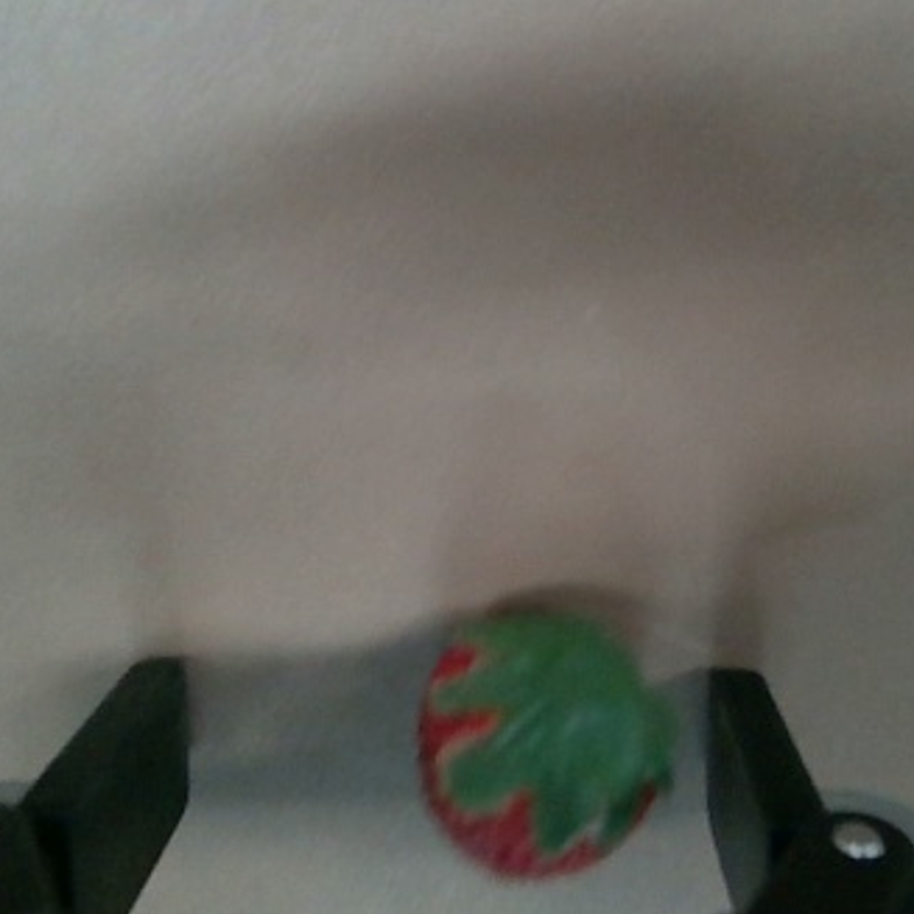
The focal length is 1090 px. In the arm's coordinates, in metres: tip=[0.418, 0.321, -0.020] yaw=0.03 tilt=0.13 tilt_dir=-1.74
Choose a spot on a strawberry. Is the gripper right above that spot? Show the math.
Strawberry: pixel (549, 742)
Going straight down, the gripper lands at: (455, 708)
Gap right in the picture: about 0.013 m
Gap up in the picture: about 0.016 m, ignoring height (the point only appears below the landing spot because of the viewpoint)
Picture right, in the arm's axes = (cos(yaw), sin(yaw)) = (cos(0.03), sin(0.03)) = (1.000, 0.030)
Picture up, in the arm's axes = (-sin(yaw), cos(yaw)) = (-0.030, 1.000)
Move = gap right * picture right + gap up * picture up = 0.013 * (1.000, 0.030) + 0.016 * (-0.030, 1.000) = (0.013, 0.016) m
Target = tip + move = (0.418, 0.321) + (0.013, 0.016) = (0.431, 0.337) m
Distance to move = sqrt(0.013^2 + 0.016^2) = 0.021 m
Lined up (within 0.02 m)? 0.021 >= 0.02, so no
